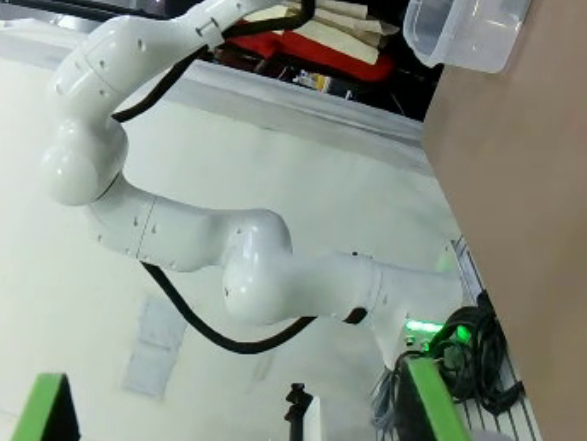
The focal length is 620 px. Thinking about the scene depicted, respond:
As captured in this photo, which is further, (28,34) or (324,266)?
(28,34)

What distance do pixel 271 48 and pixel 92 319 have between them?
1.294 meters

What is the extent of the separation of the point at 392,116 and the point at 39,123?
1.323 metres

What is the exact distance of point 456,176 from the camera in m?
0.825

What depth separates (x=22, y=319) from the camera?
240.6cm

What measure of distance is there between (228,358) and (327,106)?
1.096 metres

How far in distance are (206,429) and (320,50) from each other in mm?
1764

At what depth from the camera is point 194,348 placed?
246.5cm

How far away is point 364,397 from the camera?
2.587 metres

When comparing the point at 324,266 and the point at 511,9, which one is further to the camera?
the point at 324,266

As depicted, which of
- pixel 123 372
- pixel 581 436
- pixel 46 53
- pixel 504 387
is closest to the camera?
pixel 581 436

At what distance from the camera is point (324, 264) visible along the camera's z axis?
977 mm

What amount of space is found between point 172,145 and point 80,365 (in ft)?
3.789

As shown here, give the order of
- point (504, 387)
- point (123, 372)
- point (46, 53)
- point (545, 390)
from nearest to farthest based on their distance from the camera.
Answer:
point (545, 390) < point (504, 387) < point (46, 53) < point (123, 372)

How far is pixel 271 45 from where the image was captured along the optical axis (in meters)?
2.046

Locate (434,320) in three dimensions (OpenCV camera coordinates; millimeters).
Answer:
(232, 163, 976)

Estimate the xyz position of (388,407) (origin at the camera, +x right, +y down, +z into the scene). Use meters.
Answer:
(0.184, 0.351, 1.112)

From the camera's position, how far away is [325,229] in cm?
217.1

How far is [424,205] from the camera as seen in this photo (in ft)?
6.984

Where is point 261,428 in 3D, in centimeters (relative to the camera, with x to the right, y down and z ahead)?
(-13.5, 95.4, 270.7)

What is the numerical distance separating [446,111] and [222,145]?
119.7cm

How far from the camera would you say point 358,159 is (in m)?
2.042

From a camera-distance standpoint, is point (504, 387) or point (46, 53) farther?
point (46, 53)
